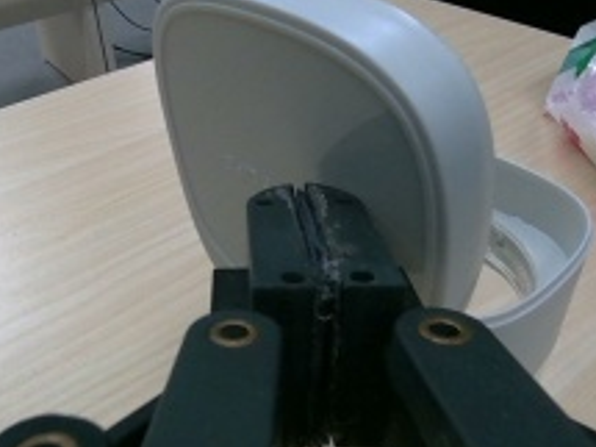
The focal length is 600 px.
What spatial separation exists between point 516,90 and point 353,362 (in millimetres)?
419

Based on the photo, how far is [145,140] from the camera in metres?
0.402

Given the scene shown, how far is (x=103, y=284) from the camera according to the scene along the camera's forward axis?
0.293 meters

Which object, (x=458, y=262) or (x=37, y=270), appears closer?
(x=458, y=262)

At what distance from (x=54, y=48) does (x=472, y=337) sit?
2.115m

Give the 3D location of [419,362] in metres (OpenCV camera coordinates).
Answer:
(0.013, 0.015, 0.068)

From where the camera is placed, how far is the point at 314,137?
9.6cm

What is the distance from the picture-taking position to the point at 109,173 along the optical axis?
36.9 centimetres

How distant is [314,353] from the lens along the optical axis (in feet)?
0.269

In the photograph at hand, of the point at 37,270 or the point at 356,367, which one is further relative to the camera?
the point at 37,270

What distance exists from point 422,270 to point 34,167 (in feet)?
1.118

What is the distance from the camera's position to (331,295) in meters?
0.080

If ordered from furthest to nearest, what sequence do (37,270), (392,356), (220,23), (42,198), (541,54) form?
(541,54), (42,198), (37,270), (220,23), (392,356)

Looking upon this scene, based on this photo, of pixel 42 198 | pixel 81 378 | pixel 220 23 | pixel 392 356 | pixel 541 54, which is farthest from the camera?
pixel 541 54

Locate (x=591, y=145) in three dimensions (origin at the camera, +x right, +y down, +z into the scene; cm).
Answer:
(16.6, -4.4, 35.1)

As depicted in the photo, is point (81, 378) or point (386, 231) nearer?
point (386, 231)

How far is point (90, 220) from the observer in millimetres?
332

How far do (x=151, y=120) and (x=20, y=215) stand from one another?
123 mm

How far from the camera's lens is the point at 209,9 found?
0.305 feet

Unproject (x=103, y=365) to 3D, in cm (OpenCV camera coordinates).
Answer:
(-8.3, 6.0, 25.4)

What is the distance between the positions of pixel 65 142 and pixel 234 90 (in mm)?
332

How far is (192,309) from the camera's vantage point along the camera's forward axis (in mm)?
279

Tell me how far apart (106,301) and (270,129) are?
0.206 metres
